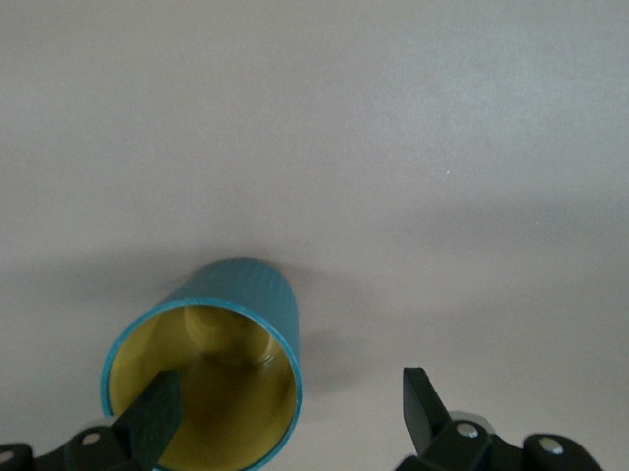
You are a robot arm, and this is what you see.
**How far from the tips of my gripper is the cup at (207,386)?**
Roughly 7.6 centimetres.

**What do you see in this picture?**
A blue cup with a yellow inside lies on its side on a plain grey surface, with two black gripper fingers at the bottom of the view, the left one reaching over the cup's opening.

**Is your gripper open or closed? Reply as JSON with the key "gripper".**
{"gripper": "open"}

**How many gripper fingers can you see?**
You can see two gripper fingers.

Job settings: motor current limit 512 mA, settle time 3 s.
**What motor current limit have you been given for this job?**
The motor current limit is 512 mA.

